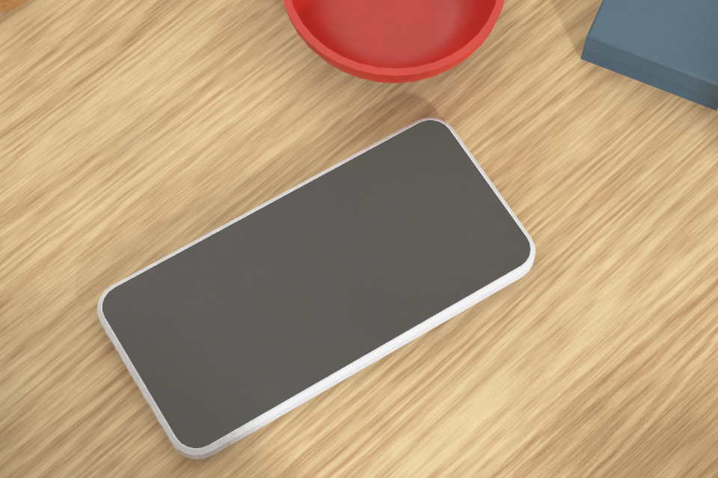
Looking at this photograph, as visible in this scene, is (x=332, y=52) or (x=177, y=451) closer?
(x=177, y=451)

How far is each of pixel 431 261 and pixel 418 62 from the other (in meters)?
0.084

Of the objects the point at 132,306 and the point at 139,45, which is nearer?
the point at 132,306

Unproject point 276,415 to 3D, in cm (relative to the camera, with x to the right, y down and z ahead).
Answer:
(-2.9, 6.1, 57.4)

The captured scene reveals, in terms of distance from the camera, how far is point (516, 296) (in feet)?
1.965

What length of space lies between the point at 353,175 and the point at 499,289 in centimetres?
6.8

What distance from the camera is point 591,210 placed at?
613mm

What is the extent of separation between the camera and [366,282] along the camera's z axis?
1.939ft

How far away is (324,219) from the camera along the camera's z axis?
60.1cm

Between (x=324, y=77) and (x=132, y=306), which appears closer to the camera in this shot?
(x=132, y=306)

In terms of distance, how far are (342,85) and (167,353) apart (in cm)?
12.8

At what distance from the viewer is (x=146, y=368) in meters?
0.577

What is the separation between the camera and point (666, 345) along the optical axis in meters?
0.592

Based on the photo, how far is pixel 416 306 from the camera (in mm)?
588

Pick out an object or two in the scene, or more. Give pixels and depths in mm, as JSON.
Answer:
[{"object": "phone", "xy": [313, 286], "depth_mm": 590}]

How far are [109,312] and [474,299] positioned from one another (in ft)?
0.423

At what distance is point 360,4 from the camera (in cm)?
64.3

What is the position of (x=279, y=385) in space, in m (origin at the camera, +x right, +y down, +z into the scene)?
(-0.028, 0.051, 0.575)
